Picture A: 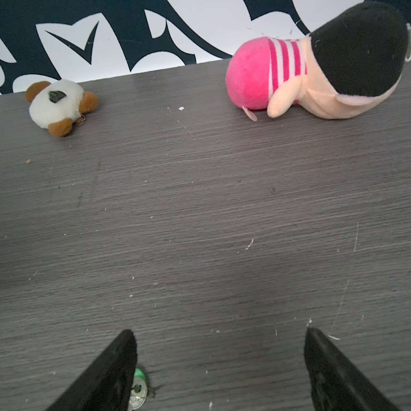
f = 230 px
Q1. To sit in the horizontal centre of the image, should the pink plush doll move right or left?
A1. Left.

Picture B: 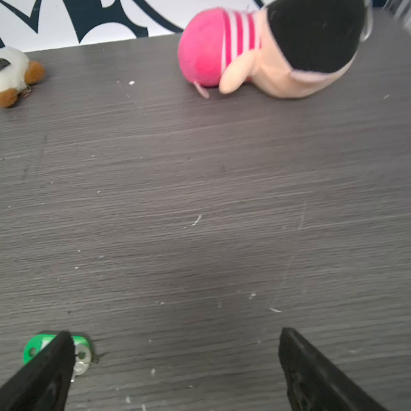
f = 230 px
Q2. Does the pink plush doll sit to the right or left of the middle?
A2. Right.

